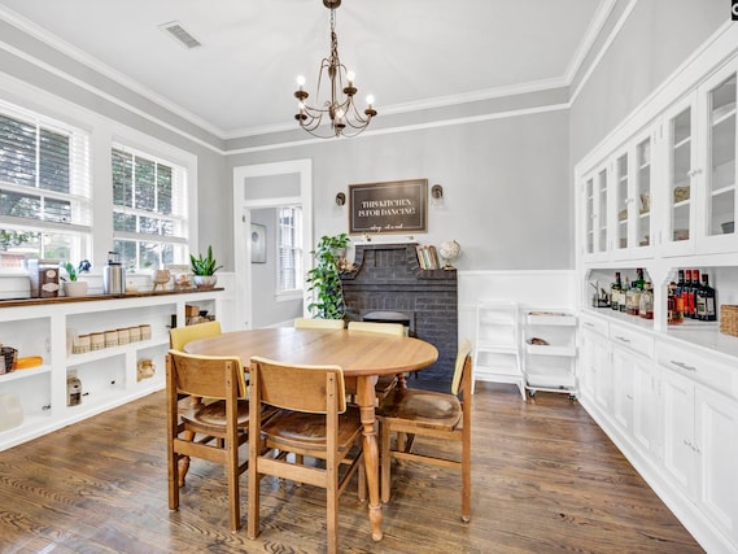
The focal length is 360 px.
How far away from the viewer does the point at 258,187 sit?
16.0 ft

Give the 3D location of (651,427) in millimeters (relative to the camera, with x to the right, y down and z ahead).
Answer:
(1552, 829, 2047)

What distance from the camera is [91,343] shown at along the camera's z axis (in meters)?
3.03

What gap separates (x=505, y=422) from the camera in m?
2.91

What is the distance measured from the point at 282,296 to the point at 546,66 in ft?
16.7

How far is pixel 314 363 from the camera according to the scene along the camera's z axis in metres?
1.72

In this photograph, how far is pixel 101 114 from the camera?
3.33 meters

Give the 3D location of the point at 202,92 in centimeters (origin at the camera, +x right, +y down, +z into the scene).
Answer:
(-181, -200, 385)

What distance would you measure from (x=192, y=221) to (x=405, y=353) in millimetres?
3668

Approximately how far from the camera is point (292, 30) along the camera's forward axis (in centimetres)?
288

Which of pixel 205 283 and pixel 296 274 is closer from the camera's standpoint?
pixel 205 283

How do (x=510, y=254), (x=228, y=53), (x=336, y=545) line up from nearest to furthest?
1. (x=336, y=545)
2. (x=228, y=53)
3. (x=510, y=254)

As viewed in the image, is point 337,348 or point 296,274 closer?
point 337,348

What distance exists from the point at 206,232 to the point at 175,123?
1.34m

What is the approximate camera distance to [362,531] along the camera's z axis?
167cm

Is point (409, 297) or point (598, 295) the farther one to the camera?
point (409, 297)

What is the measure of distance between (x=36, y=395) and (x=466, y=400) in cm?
330

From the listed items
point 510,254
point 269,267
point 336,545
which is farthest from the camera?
point 269,267

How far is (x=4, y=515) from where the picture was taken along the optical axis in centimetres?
173

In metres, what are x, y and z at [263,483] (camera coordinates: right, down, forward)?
(-0.61, 1.19, 2.05)

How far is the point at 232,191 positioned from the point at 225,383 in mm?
3964

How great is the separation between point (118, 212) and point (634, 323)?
4.48 meters

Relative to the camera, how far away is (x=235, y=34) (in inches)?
115
